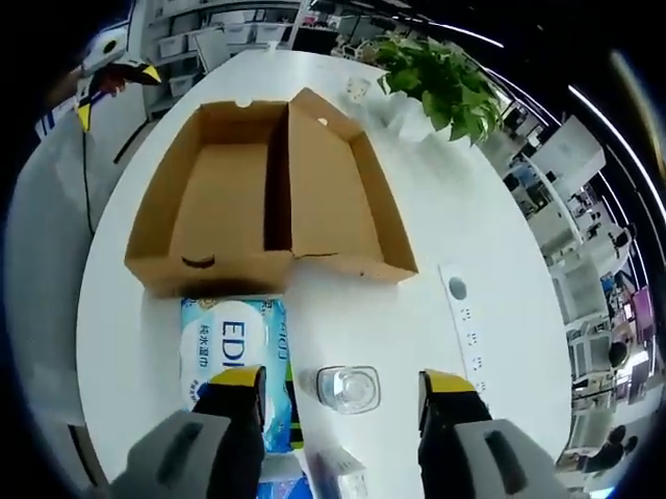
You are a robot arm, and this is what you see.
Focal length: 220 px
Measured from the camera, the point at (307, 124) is 11 in away.
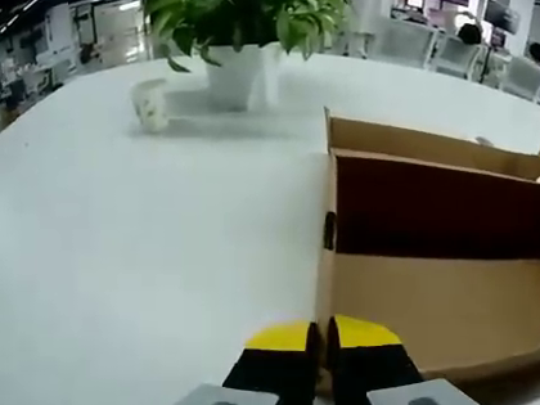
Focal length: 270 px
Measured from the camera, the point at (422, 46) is 61 in away.
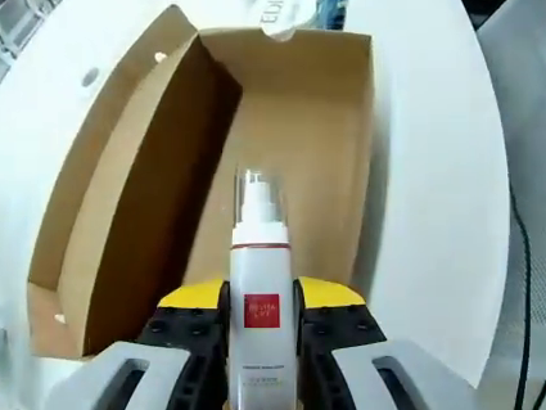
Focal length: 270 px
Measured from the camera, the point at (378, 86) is 10 in away.
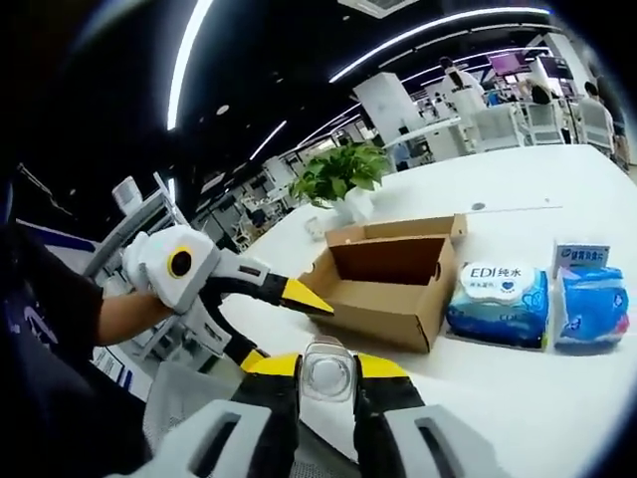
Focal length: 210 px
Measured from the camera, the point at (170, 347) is 71 in away.
